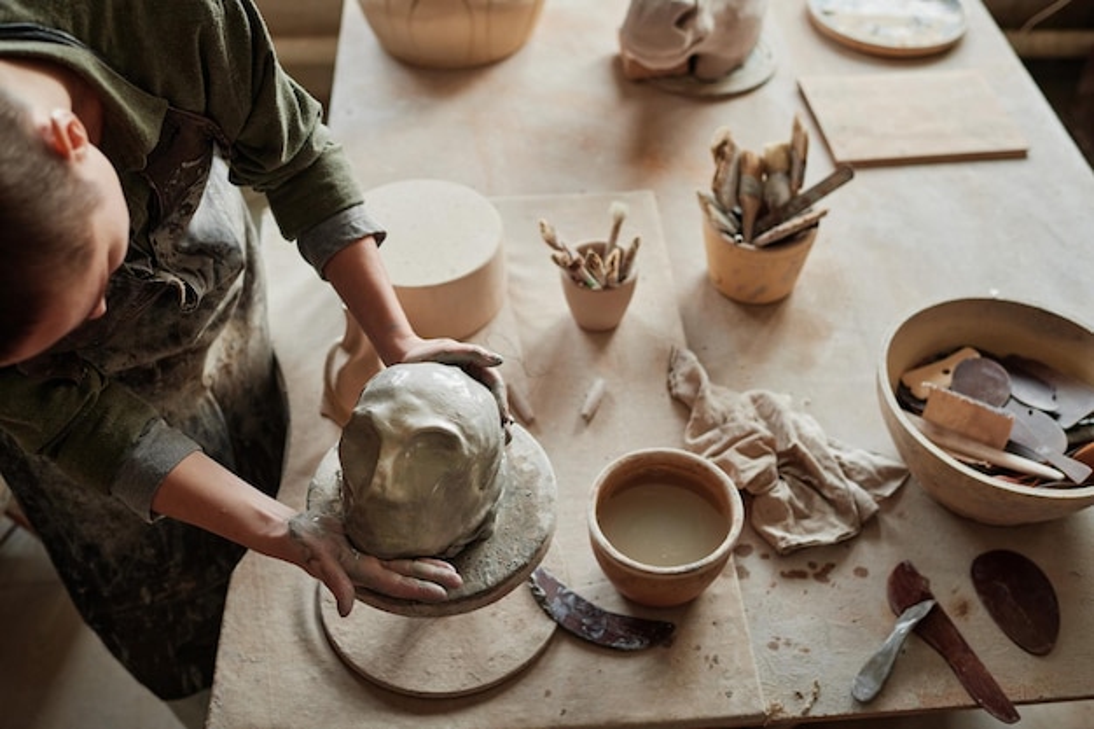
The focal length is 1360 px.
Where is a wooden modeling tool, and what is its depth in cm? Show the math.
Position in the image: (804, 198)
Edges: (745, 236), (851, 168)
Size in the image = √((851 - 745)² + (236 - 168)²) = 126 px
Real size ≈ 14.9 cm
Depth = focal length · real size / size in the image = 1360 · 14.9 / 126 = 160.8 cm
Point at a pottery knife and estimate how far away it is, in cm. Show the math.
Position in the image: (949, 642)
Edges: (893, 569), (1010, 722)
Size in the image = √((1010 - 893)² + (722 - 569)²) = 193 px
Real size ≈ 19.0 cm
Depth = focal length · real size / size in the image = 1360 · 19.0 / 193 = 133.9 cm
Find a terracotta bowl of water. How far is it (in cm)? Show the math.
Position in the image: (663, 525)
Edges: (649, 605), (677, 450)
Size in the image = √((677 - 649)² + (605 - 450)²) = 158 px
Real size ≈ 15.8 cm
Depth = focal length · real size / size in the image = 1360 · 15.8 / 158 = 136.0 cm
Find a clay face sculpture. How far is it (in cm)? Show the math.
Position in the image: (422, 462)
Edges: (402, 556), (441, 364)
Size in the image = √((441 - 402)² + (556 - 364)²) = 196 px
Real size ≈ 17.1 cm
Depth = focal length · real size / size in the image = 1360 · 17.1 / 196 = 118.7 cm
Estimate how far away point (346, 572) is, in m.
1.213
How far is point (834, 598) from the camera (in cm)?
138.3
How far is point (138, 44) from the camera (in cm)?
116.9
